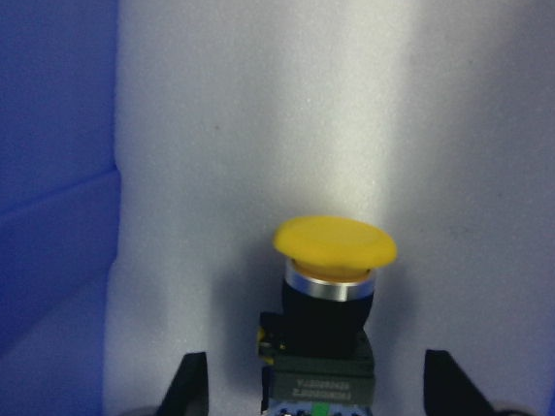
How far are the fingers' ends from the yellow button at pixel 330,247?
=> 50 mm.
